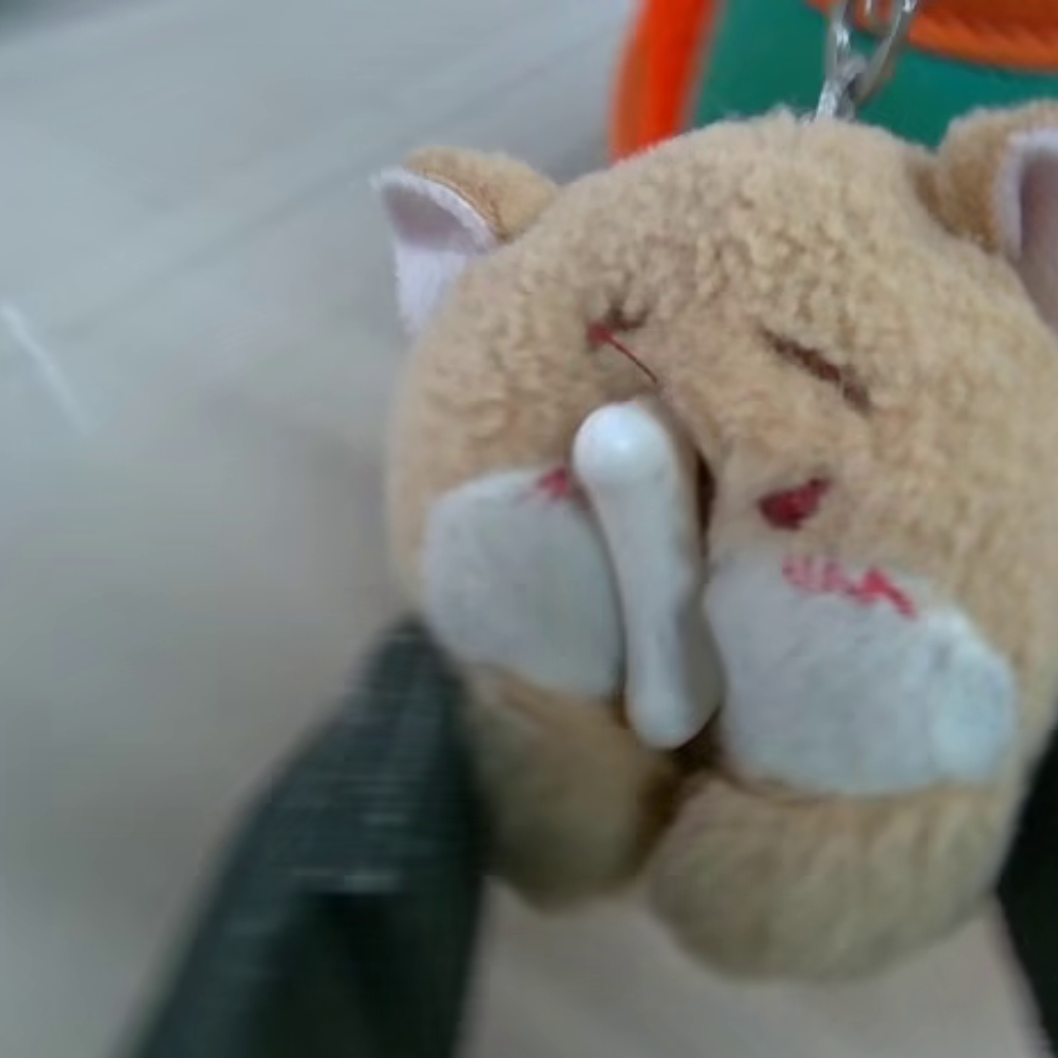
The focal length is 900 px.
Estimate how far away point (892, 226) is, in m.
0.072
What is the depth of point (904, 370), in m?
0.068
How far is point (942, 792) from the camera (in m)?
0.065
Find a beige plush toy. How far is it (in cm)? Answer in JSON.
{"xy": [749, 523], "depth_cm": 6.7}
